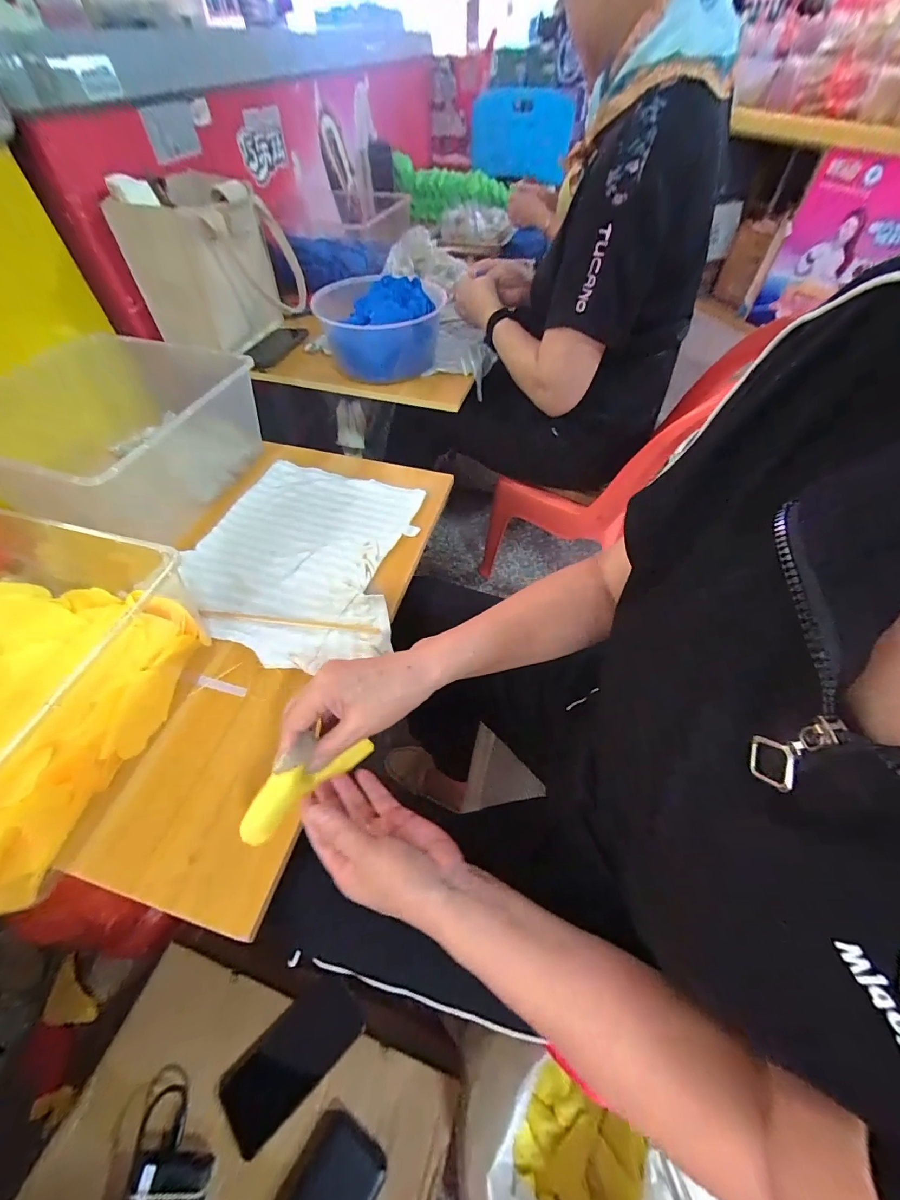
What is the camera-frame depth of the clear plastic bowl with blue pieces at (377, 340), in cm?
74.7
